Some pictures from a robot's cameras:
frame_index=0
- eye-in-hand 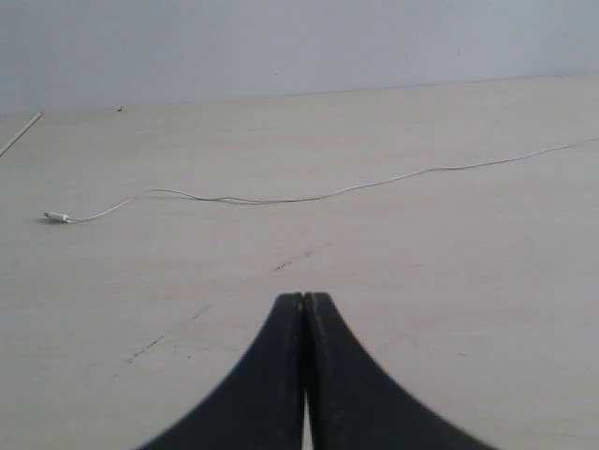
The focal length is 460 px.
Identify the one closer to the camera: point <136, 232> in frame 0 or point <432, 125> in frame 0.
point <136, 232> in frame 0
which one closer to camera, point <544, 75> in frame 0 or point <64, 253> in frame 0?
point <64, 253> in frame 0
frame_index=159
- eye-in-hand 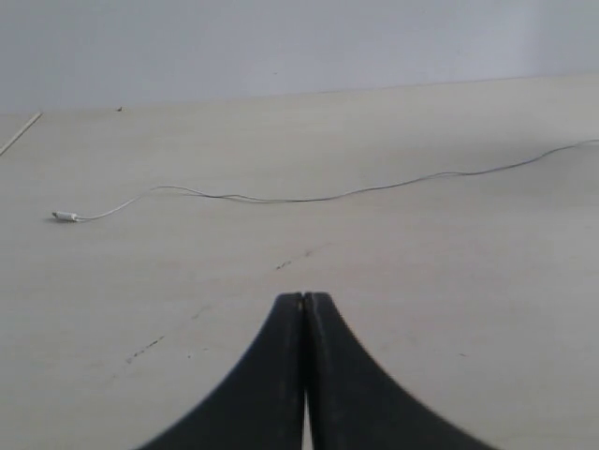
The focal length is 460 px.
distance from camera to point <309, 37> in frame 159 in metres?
0.618 m
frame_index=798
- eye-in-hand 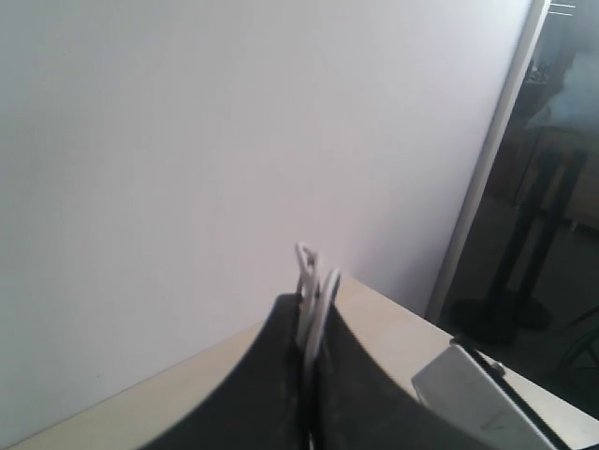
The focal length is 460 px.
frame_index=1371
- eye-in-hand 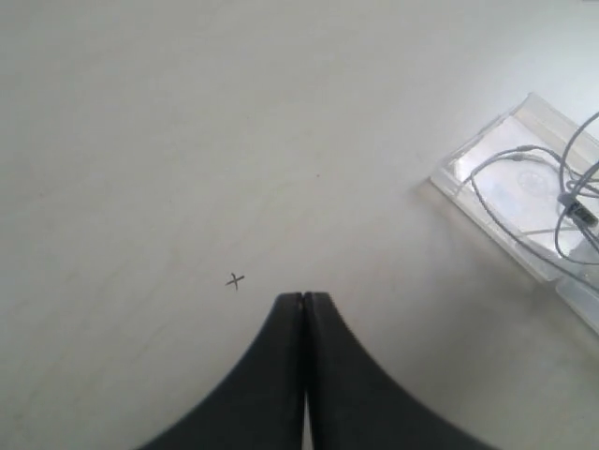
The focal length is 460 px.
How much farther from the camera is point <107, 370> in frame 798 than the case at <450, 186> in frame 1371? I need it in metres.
0.277 m
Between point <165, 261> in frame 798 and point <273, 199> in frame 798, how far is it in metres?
0.186 m
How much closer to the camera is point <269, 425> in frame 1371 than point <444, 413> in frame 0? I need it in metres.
0.207 m
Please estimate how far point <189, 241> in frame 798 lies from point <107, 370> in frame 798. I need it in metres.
0.182 m
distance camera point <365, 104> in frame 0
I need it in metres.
0.625 m
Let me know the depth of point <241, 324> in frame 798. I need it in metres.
0.737 m
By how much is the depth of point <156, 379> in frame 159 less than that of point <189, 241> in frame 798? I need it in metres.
0.280 m
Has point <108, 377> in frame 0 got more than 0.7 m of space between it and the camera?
nope
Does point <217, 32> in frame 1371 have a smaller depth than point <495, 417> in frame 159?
nope
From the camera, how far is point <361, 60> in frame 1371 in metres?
0.338 m
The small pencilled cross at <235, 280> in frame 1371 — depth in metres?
0.237 m
